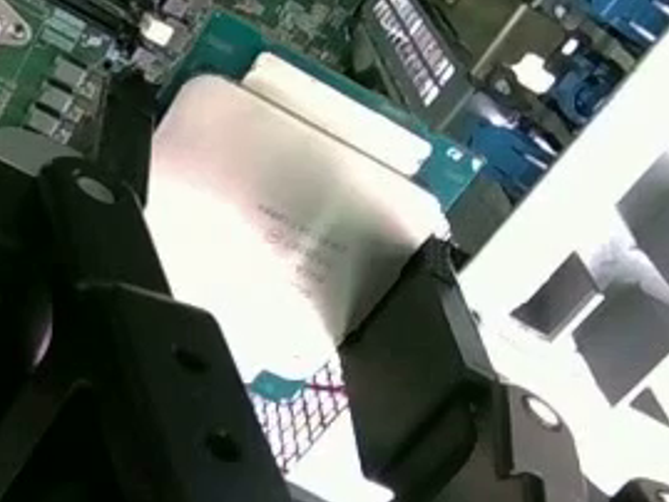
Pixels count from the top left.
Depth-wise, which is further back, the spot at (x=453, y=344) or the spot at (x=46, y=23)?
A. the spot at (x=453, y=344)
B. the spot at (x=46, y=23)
B.
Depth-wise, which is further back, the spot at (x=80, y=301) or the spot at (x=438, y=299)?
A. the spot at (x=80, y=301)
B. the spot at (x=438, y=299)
B.
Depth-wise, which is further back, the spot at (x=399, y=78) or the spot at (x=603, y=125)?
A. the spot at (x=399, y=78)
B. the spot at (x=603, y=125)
A.
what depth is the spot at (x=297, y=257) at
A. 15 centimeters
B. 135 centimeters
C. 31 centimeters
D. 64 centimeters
A.
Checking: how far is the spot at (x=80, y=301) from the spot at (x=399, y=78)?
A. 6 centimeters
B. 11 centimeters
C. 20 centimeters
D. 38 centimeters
C.
